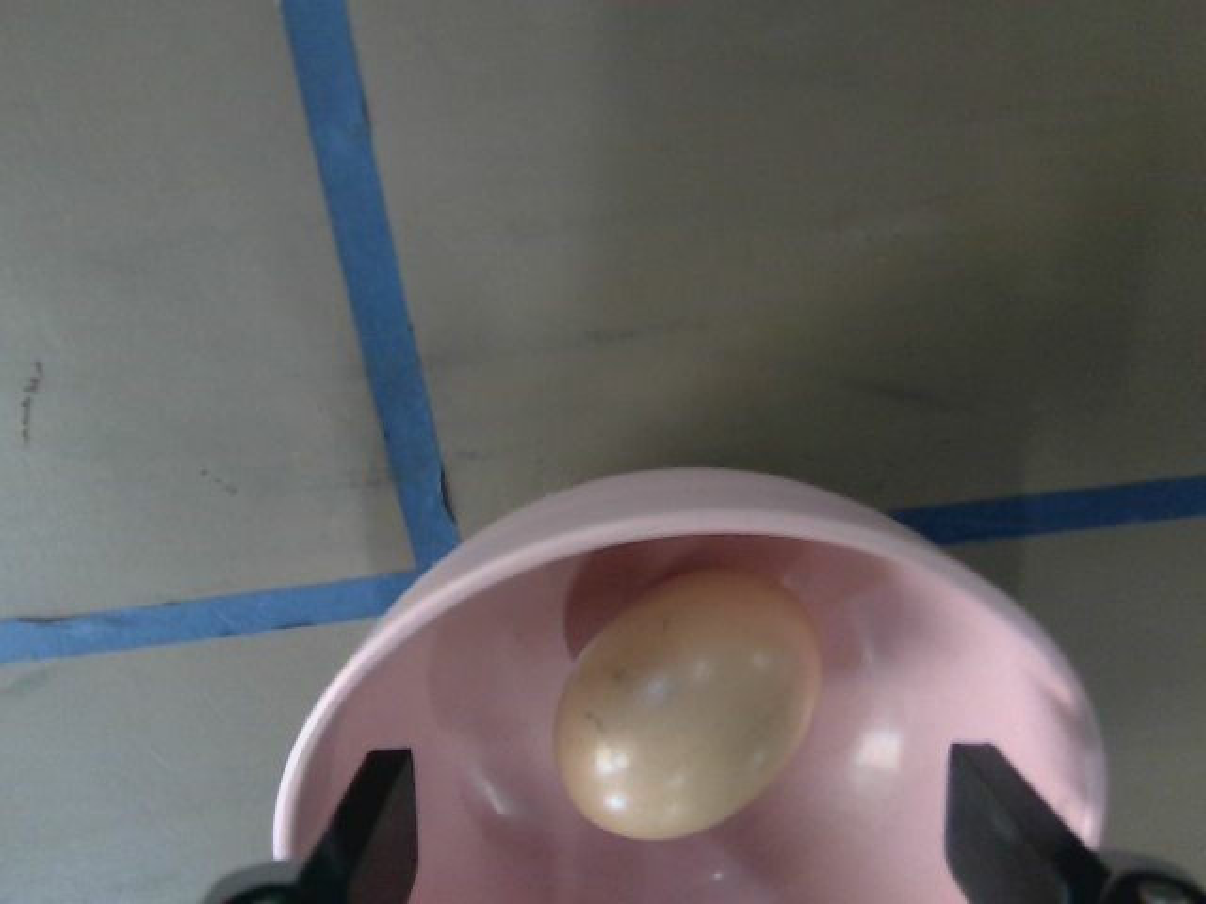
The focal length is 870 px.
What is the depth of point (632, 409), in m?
0.167
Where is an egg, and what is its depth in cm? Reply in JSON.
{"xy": [688, 697], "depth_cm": 16.5}
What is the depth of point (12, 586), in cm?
17.9
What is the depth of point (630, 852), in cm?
19.3
